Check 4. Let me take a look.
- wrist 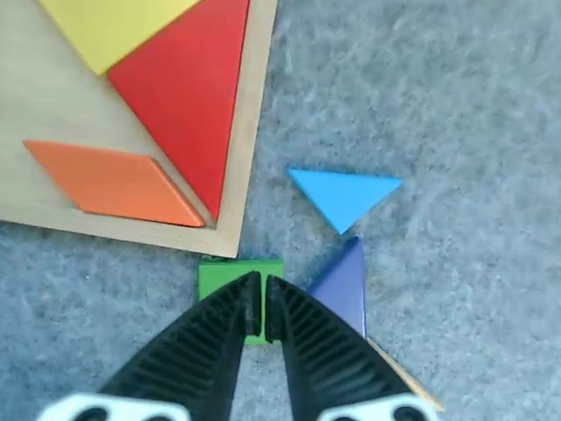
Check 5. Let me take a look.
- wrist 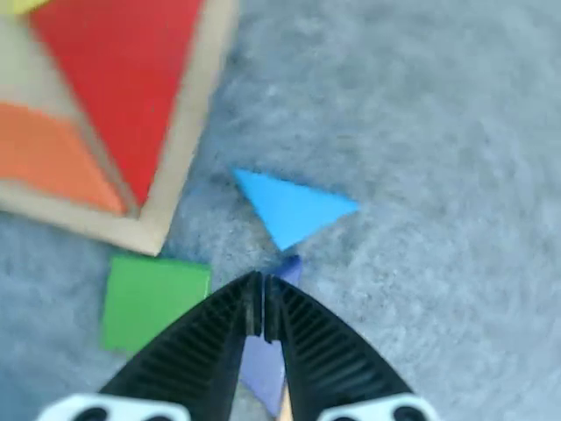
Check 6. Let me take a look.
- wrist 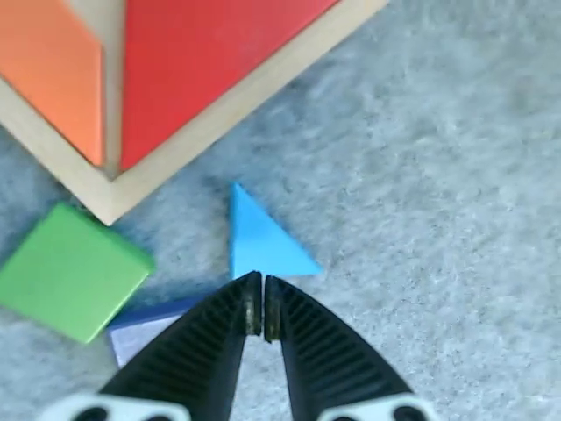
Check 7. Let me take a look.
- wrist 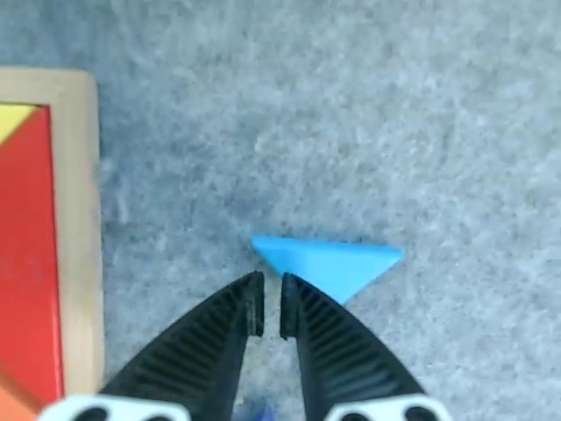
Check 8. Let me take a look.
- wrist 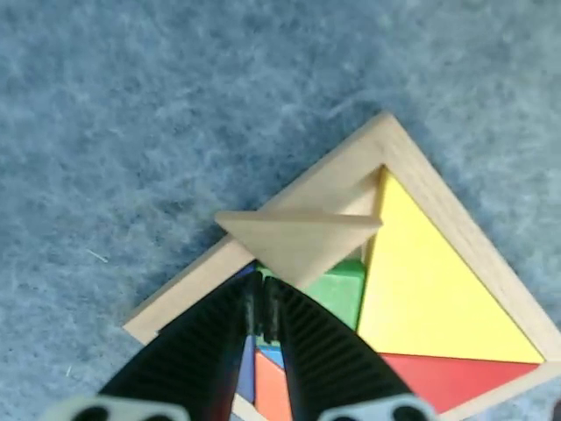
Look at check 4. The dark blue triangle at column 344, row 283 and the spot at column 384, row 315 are 1.1 in apart.
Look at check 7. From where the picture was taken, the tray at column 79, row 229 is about 4.6 in away.
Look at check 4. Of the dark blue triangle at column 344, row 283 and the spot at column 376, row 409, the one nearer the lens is the spot at column 376, row 409.
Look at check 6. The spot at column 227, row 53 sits 4.6 in from the camera.
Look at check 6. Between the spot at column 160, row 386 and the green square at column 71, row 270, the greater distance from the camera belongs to the green square at column 71, row 270.
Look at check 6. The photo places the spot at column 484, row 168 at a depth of 6.5 in.
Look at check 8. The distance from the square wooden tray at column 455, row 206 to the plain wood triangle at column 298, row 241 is 1.9 in.
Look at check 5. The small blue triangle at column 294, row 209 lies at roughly 5.6 in from the camera.
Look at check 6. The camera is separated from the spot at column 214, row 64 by 4.6 in.
